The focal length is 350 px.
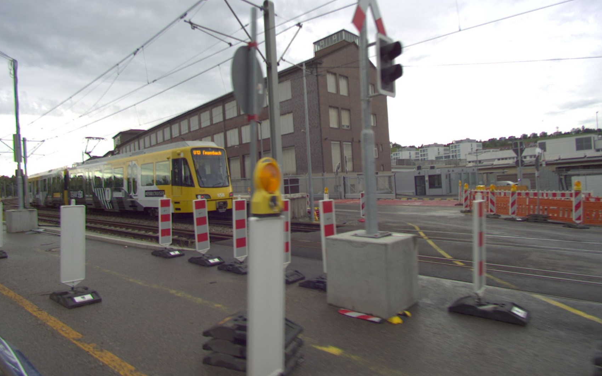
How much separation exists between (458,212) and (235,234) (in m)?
14.2

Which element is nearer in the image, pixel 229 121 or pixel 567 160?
pixel 229 121

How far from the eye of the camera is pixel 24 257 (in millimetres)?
8089

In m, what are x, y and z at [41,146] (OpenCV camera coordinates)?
(-28.21, -4.40, 37.76)

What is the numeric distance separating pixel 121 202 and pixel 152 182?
2.18 metres

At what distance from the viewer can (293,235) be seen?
35.0 ft

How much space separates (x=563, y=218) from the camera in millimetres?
15155

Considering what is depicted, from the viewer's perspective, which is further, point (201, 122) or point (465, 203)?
point (201, 122)

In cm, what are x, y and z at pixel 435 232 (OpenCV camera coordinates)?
(399, 128, 1056)

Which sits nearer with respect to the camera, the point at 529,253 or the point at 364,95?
the point at 364,95

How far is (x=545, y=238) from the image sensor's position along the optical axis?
8958 millimetres

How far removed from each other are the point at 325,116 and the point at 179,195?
99.4ft

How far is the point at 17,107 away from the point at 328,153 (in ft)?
110

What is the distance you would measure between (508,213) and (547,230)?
24.8ft

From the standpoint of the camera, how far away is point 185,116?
6654 cm

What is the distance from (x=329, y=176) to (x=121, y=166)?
66.7ft

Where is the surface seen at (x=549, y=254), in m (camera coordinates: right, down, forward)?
(4.82, 1.26, 6.94)

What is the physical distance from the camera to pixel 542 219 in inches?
602

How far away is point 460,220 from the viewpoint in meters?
15.7

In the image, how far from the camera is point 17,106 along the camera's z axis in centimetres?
1395

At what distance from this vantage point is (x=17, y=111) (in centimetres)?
1401

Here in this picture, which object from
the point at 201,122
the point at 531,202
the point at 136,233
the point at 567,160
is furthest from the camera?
the point at 567,160

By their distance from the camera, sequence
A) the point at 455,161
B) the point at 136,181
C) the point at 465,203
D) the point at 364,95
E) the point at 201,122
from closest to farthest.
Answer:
the point at 364,95
the point at 136,181
the point at 465,203
the point at 201,122
the point at 455,161
